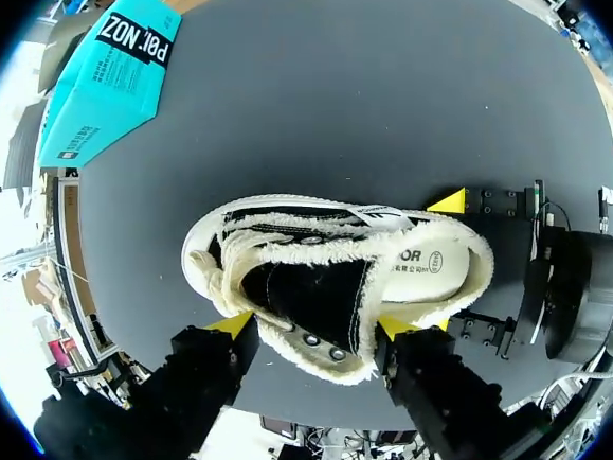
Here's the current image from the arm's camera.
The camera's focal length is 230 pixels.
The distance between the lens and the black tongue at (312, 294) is 4.3 in.
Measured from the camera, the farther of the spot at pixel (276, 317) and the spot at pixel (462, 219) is the spot at pixel (462, 219).
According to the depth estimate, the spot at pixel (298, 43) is 7.1 in from the camera.
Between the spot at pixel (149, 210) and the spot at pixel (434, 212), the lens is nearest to the spot at pixel (434, 212).
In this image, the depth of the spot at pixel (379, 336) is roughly 3.4 in.
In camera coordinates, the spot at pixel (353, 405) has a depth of 8.3 in.
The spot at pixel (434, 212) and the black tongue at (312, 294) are 4.8 in apart.
